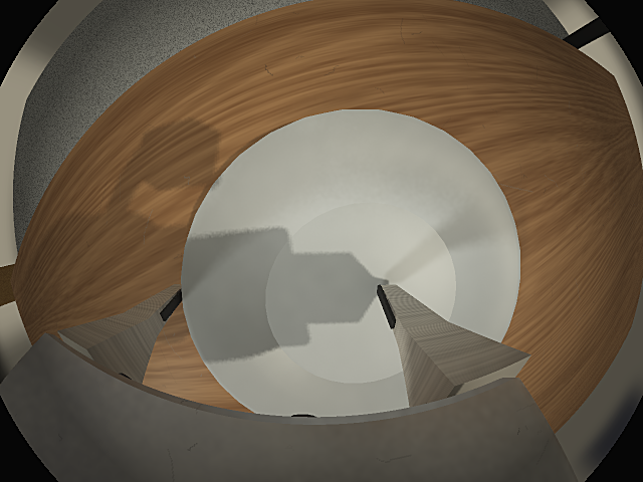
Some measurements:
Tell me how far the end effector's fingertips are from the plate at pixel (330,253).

3 cm.

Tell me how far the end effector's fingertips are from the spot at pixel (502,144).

15 cm.

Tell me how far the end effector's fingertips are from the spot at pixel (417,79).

13 cm.

